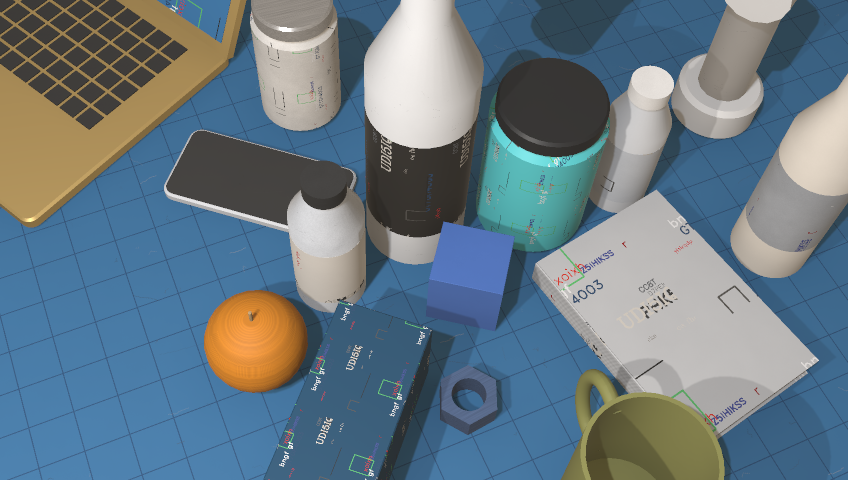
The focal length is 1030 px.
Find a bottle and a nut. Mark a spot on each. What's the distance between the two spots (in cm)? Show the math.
Bottle: at (327, 238), depth ≈ 68.1 cm
Nut: at (474, 384), depth ≈ 72.7 cm
Offset in the image plane ≈ 14.3 cm
Depth offset = 72.7 - 68.1 = 4.6 cm
Straight-line distance = sqrt(offset in the image plane^2 + depth offset^2) = sqrt(14.3^2 + 4.6^2) = 15.0 cm
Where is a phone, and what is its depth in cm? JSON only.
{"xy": [239, 178], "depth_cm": 81.4}
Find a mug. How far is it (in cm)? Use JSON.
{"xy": [640, 437], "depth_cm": 67.1}
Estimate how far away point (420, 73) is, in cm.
61.5
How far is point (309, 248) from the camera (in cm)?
68.9
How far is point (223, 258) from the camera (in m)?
0.786
